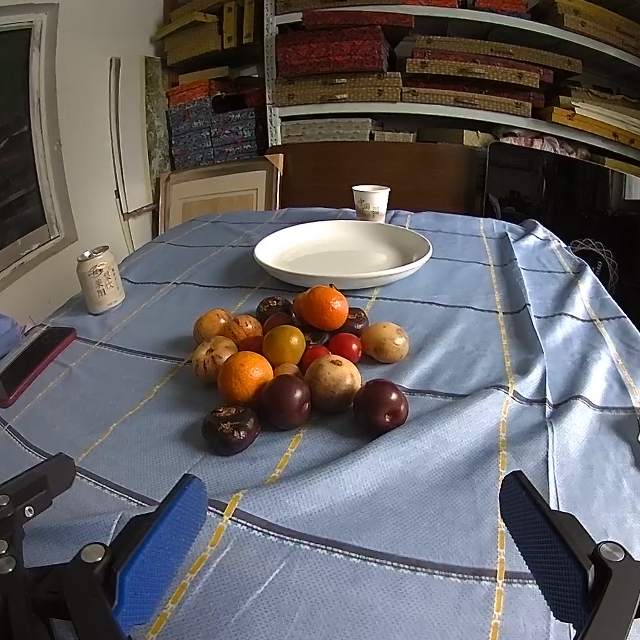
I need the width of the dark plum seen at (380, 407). 3.9 cm
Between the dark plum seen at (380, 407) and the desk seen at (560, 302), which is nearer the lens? the dark plum
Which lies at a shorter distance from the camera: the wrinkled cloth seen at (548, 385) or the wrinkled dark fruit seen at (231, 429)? the wrinkled dark fruit
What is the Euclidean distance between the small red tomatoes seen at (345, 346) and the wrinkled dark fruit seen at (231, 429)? 13.1 cm
